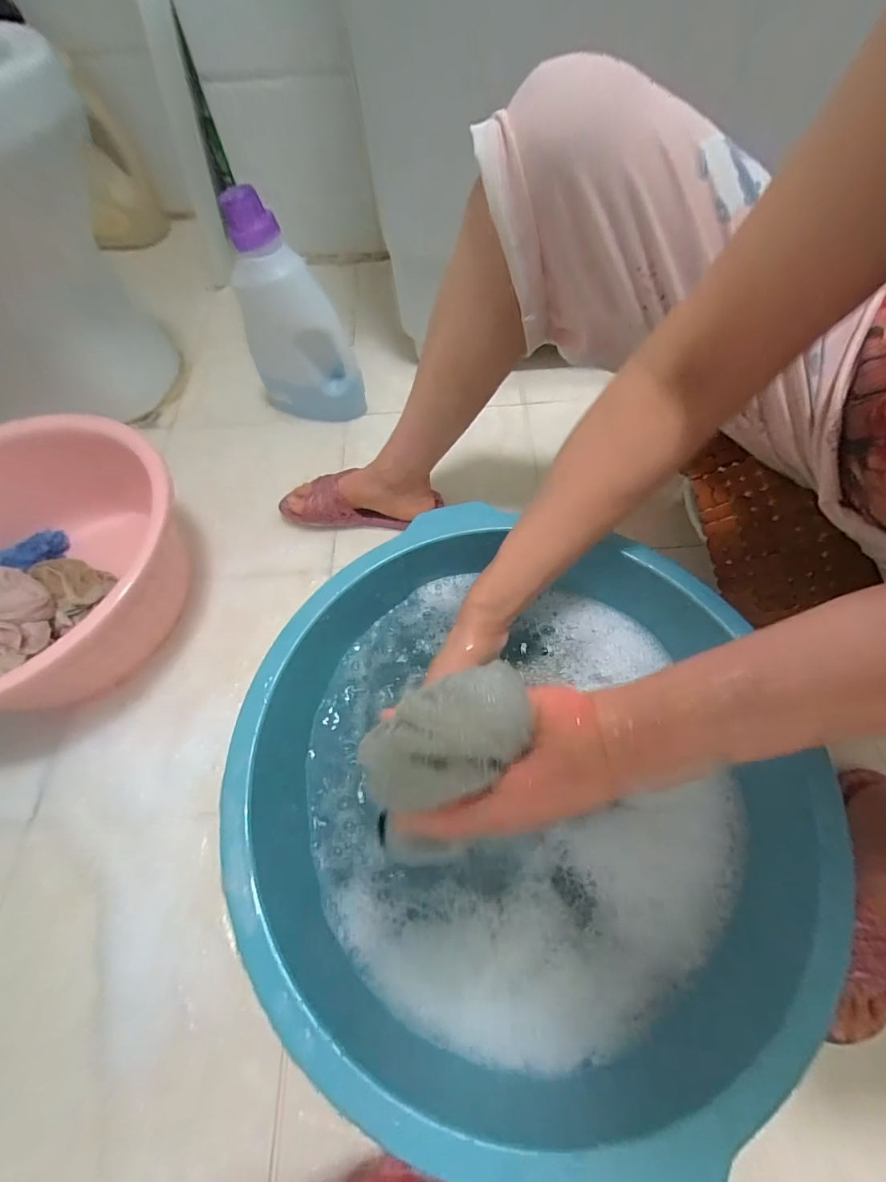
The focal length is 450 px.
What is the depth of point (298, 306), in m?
0.60
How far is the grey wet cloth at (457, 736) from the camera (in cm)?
22.8
